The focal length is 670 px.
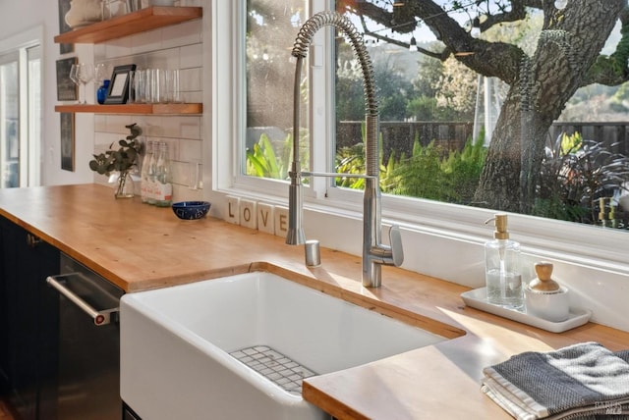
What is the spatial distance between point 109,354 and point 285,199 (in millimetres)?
879

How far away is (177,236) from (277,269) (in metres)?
0.56

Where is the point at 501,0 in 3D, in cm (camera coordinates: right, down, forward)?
(45, -51, 162)

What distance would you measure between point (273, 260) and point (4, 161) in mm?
5373

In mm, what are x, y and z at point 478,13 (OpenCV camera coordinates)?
(415, -499, 1687)

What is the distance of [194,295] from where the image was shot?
1708mm

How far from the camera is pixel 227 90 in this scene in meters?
2.69

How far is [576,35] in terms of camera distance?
1450 mm

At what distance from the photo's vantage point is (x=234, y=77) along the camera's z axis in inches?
105

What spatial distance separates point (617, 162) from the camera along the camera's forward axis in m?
1.41

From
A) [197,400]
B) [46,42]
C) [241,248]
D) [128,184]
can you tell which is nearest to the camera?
[197,400]

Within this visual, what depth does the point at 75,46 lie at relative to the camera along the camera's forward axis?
4270 mm

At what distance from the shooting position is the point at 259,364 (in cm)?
169

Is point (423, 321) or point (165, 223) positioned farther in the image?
point (165, 223)

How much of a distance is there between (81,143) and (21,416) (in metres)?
2.03

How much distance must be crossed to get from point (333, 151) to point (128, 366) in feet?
3.31

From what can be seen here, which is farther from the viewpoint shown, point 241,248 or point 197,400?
point 241,248

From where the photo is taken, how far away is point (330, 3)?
2.18 m

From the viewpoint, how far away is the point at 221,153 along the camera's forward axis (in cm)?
270

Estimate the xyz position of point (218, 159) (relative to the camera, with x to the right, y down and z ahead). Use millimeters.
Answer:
(-387, -205, 2691)

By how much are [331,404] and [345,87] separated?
4.43 feet

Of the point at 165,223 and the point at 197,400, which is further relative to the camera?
the point at 165,223

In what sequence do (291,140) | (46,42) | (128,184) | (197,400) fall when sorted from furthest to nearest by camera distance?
(46,42), (128,184), (291,140), (197,400)
